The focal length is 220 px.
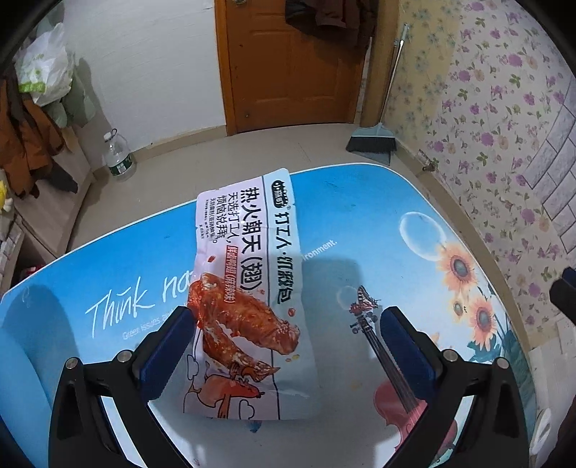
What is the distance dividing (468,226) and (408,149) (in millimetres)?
602

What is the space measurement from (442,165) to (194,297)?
127.6cm

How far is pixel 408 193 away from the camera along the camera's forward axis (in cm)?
19.3

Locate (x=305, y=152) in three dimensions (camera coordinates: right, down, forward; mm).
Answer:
(101, -528, 1199)

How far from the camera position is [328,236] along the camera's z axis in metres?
0.160

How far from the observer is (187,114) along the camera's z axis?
1090 millimetres

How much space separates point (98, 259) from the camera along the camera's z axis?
0.466ft

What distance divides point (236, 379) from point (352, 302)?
8.2cm

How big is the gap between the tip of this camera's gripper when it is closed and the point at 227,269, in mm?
41

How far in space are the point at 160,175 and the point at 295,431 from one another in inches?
52.93

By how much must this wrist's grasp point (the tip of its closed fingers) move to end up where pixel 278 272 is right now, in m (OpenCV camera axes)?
(-0.005, -0.017, 0.004)

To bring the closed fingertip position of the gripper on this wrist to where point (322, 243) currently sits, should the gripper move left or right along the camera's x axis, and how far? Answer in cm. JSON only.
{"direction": "right", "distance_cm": 2.5}

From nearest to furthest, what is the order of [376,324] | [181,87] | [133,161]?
[376,324] < [181,87] < [133,161]

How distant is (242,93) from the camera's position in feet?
3.564

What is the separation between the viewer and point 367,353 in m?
0.111

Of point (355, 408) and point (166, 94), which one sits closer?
point (355, 408)

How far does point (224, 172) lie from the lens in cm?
109.0

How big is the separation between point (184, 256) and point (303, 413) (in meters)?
0.127

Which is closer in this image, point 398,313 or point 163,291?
point 398,313

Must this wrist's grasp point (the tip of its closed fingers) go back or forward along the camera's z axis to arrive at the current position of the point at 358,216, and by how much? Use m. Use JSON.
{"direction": "forward", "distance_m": 0.042}

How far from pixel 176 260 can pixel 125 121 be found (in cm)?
143.1

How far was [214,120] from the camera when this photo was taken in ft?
3.905

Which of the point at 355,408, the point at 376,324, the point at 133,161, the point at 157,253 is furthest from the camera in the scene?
the point at 133,161

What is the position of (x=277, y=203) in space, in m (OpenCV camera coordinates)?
(-0.007, -0.029, 0.157)

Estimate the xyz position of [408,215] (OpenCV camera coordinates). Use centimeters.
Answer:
(10.8, -2.6, 17.6)

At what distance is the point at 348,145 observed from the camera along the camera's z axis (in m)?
1.185

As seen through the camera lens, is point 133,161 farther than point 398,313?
Yes
